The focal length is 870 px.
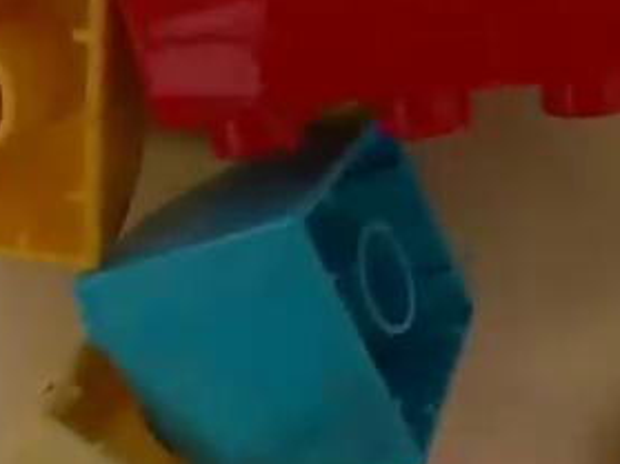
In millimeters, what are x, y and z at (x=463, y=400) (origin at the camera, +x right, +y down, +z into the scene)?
(23, 25, 126)

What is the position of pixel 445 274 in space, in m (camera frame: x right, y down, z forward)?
(0.017, 0.005, 0.106)

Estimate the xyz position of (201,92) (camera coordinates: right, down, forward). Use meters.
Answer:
(-0.010, -0.013, 0.082)

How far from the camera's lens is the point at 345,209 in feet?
0.31

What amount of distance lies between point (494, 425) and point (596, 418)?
0.61 inches

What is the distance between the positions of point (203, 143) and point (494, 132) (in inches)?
1.49

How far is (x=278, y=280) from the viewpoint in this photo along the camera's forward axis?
8.6 cm

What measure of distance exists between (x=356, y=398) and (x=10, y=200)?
0.04 meters

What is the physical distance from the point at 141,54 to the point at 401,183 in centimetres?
3.3

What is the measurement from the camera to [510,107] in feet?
0.36

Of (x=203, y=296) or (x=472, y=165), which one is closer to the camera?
(x=203, y=296)

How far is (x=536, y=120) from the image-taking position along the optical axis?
0.363 feet

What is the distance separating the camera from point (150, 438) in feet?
0.32

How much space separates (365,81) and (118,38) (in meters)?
0.03

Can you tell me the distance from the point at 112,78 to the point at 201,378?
33 mm

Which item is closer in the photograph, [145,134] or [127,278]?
[127,278]

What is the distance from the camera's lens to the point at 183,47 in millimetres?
81

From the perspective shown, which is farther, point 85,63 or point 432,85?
point 85,63

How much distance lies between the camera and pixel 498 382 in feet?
0.41

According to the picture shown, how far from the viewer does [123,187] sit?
0.11m

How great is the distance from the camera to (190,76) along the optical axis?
82mm
